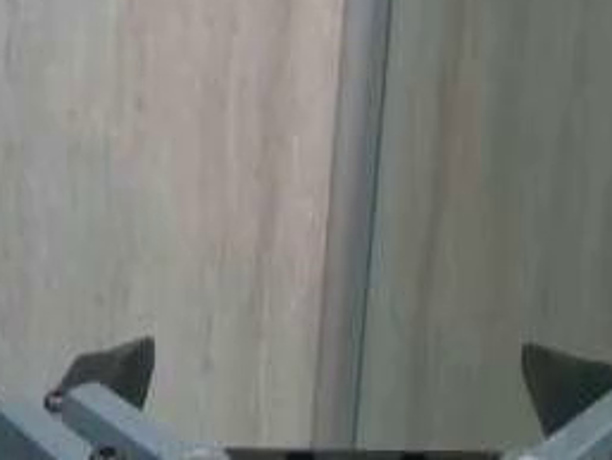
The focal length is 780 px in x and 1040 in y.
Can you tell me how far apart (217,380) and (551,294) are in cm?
34.3

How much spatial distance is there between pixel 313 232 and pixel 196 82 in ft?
0.643

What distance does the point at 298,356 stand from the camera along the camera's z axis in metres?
0.875

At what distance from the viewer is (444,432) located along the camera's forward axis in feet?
2.540

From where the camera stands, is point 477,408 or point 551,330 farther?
point 477,408

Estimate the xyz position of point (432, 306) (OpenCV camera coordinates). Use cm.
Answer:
(12.5, 5.5, 77.8)

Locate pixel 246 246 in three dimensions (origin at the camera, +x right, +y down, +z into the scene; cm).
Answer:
(-6.1, 1.1, 80.4)

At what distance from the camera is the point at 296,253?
84.4 centimetres

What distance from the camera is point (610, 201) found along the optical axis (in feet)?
2.040

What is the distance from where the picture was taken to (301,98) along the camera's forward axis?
2.650 ft

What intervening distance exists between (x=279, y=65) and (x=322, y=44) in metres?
0.057

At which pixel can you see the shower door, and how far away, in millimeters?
(601,3), 614 millimeters

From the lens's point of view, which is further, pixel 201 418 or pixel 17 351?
pixel 201 418

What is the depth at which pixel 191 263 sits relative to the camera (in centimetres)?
76.9

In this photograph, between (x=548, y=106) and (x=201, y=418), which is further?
(x=201, y=418)

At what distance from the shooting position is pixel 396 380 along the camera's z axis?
0.823 meters

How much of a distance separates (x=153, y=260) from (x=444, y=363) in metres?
0.291

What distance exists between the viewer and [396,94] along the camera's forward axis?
797mm
